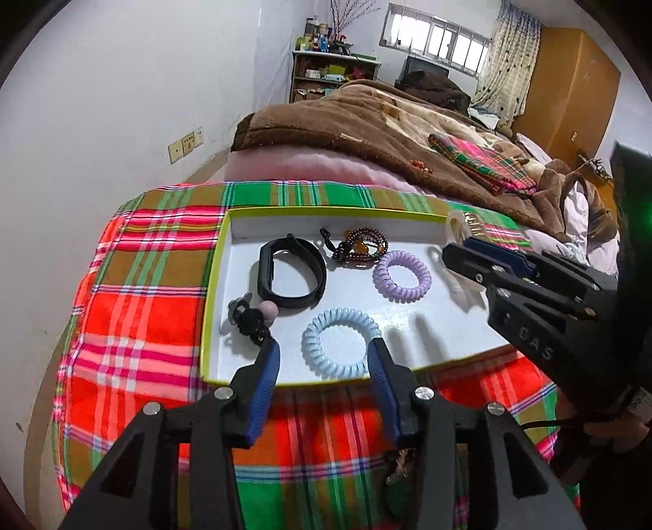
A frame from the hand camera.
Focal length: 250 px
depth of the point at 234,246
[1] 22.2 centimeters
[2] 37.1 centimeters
1
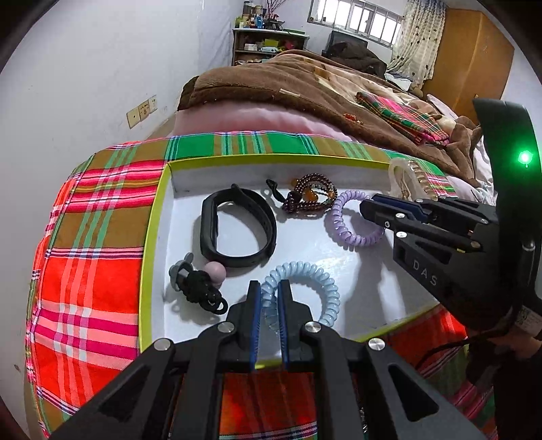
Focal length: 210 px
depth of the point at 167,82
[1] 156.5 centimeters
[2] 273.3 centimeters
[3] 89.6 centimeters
3
